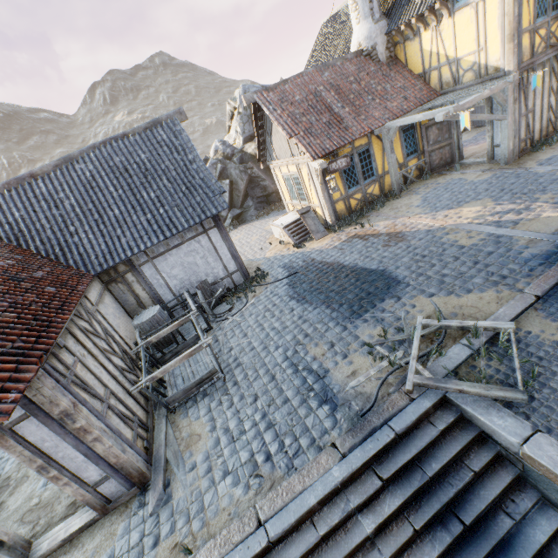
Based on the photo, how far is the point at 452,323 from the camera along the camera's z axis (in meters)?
5.25

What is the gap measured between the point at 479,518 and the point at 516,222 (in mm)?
6940

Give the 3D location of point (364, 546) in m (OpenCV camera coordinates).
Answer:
(1.13, 3.55, 3.71)

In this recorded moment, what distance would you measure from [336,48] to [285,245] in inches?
467

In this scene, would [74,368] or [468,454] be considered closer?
[468,454]

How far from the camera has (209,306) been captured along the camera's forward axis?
9.67 metres

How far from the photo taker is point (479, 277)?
6242 millimetres

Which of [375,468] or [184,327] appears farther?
[184,327]

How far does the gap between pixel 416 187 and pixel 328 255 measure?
571 cm

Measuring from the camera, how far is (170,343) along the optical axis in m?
8.65

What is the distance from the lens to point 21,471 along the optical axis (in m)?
6.66

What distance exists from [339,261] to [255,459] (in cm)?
628

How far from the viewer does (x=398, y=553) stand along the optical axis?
3.65 meters

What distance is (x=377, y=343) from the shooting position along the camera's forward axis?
225 inches

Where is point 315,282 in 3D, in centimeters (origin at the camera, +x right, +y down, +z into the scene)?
(113, 12, 873)

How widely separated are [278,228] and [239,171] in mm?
7655

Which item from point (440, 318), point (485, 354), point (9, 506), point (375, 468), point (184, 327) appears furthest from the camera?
point (184, 327)

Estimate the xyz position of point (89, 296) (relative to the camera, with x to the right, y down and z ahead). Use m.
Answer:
(-4.78, 0.45, 7.03)

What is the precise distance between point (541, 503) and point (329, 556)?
9.78 feet

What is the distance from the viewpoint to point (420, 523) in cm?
368

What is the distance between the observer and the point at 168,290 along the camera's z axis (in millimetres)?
9492

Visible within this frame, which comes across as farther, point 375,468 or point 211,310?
point 211,310

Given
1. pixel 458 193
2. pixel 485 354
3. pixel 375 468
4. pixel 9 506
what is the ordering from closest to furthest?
pixel 375 468, pixel 485 354, pixel 9 506, pixel 458 193
